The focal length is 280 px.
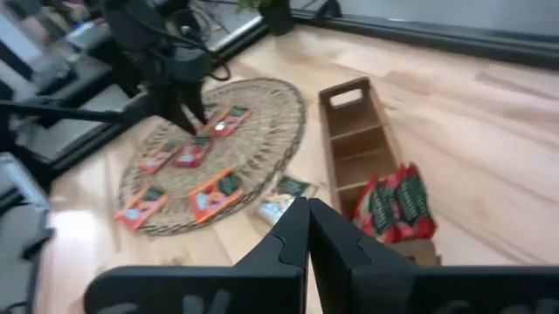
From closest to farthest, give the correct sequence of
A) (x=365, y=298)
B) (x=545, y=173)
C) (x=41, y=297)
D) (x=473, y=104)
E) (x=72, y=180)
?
(x=365, y=298) < (x=545, y=173) < (x=473, y=104) < (x=41, y=297) < (x=72, y=180)

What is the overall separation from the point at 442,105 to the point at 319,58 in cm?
27.9

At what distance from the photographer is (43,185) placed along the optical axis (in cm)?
64.8

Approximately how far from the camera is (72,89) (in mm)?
958

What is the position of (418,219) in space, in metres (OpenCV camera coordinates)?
(0.107, 0.047, 0.219)

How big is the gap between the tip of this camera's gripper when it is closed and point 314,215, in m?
0.020

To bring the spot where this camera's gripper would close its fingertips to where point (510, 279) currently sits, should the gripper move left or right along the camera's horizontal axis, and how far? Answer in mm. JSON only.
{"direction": "right", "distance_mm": 19}

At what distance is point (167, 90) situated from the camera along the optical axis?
0.435m

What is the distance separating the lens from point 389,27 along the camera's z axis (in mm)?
528

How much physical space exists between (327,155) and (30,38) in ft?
17.169

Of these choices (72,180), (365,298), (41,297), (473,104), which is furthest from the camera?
(72,180)

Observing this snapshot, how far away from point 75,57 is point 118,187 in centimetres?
102.5

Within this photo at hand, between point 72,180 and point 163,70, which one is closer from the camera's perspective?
point 163,70

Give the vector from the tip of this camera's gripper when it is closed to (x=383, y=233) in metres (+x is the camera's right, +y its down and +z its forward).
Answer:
(0.072, 0.042, 0.118)

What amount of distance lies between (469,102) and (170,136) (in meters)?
0.516

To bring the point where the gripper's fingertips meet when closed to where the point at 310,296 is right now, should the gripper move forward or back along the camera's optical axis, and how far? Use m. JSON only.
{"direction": "forward", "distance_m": 0.166}

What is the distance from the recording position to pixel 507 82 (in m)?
0.361

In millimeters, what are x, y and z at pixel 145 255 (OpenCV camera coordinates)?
(-187, 135, 391)

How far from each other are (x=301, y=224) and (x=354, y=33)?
0.606m

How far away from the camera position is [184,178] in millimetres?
467

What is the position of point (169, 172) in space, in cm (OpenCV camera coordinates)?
(-19.5, 2.5, 49.7)

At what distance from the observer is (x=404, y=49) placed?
49.3 cm

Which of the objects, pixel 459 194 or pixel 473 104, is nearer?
pixel 459 194

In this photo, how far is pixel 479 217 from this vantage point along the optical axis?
0.875 ft

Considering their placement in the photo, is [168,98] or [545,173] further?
[168,98]

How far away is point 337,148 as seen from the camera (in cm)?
34.8

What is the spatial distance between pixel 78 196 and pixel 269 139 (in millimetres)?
425
